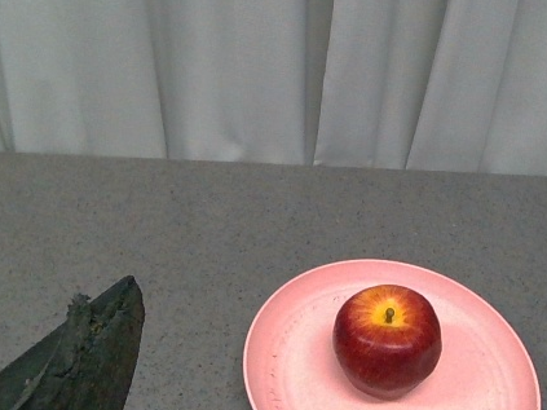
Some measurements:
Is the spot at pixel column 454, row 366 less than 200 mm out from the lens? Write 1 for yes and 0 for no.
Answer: 0
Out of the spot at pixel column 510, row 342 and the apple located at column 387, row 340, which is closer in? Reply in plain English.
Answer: Comparing the spot at pixel column 510, row 342 and the apple located at column 387, row 340, the smaller distance from the camera belongs to the apple located at column 387, row 340.
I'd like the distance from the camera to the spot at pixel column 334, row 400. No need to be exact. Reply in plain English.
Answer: The distance between the camera and the spot at pixel column 334, row 400 comes out to 391 mm.
